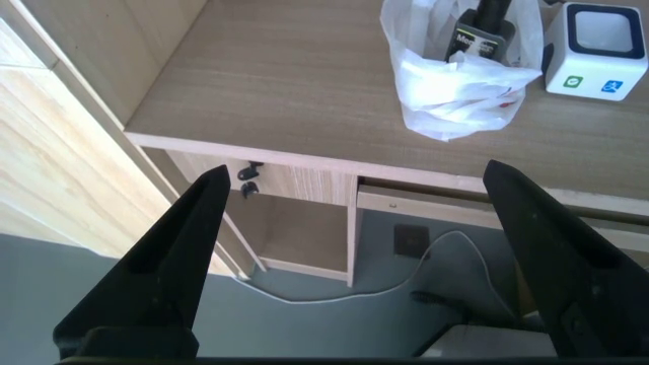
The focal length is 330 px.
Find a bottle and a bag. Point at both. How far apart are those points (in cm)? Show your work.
Bottle: at (483, 33), depth ~ 34.7 cm
Bag: at (462, 94), depth ~ 35.3 cm
Offset across the image ~ 6.5 cm
Depth offset = 35.3 - 34.7 = 0.6 cm
Distance = sqrt(offset across the image**2 + depth offset**2) = sqrt(6.5**2 + 0.6**2) = 6.5 cm
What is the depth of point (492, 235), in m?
0.999
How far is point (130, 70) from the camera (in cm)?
41.6
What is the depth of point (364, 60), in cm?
47.1
